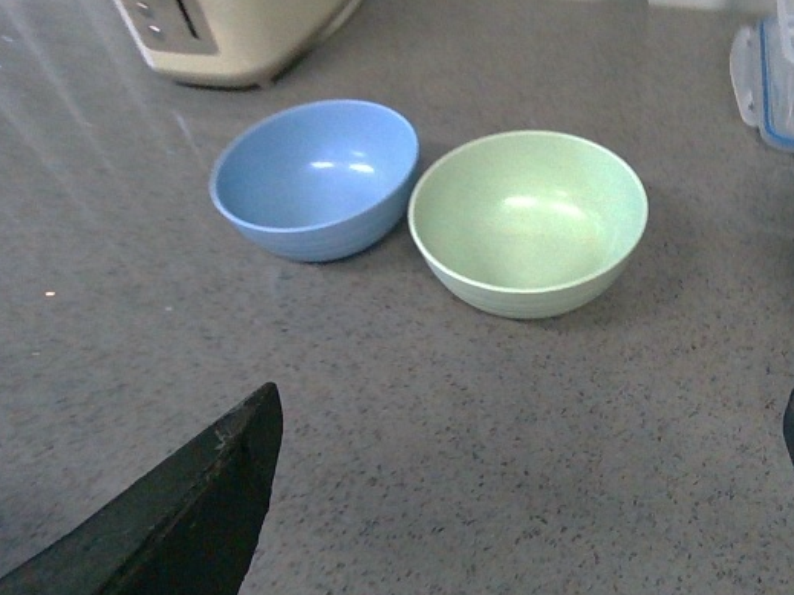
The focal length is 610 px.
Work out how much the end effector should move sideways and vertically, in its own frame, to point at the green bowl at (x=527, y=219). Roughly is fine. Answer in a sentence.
It's 0.03 m right and 0.10 m down in the gripper's frame.
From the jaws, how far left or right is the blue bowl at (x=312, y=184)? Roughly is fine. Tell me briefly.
Something like 0.12 m left.
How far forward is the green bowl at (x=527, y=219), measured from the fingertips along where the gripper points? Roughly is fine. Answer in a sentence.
That'd be 0.28 m.
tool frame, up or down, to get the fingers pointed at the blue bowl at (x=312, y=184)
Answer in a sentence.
In the tool frame, pointing straight at the blue bowl at (x=312, y=184) requires the gripper to move down.
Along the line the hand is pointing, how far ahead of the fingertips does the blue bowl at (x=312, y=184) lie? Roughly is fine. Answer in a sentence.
It's 0.33 m.
